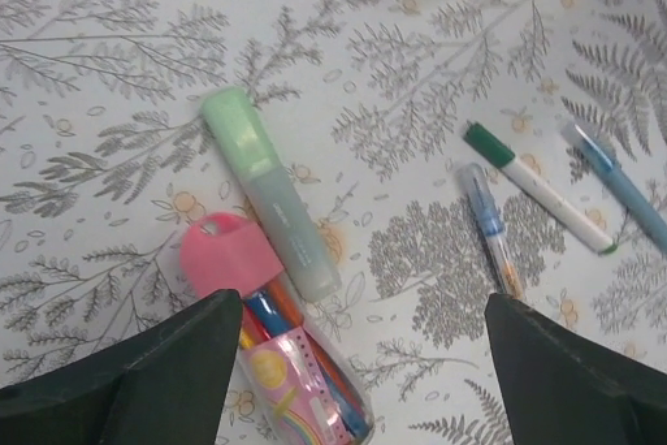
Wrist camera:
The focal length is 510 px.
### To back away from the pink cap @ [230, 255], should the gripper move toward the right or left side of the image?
right

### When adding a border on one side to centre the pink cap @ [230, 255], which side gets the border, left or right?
left

